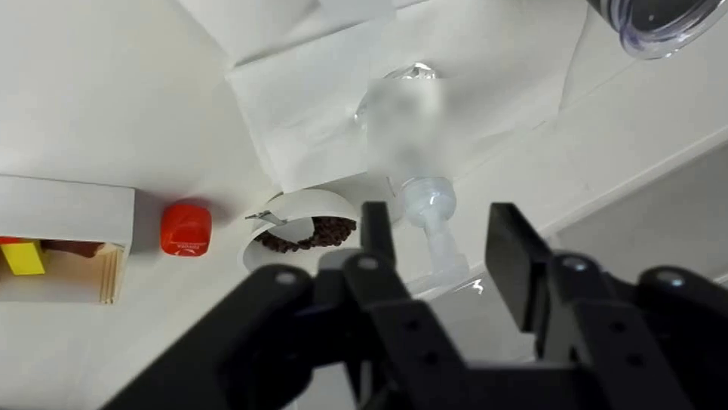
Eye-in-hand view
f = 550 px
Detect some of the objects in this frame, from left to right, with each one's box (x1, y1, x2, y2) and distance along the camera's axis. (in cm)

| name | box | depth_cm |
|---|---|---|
| red plastic container | [160, 203, 212, 257] | 55.4 |
| white cup | [237, 189, 359, 275] | 55.9 |
| coffee beans | [256, 217, 357, 253] | 63.5 |
| clear plastic bottle | [356, 63, 469, 297] | 46.1 |

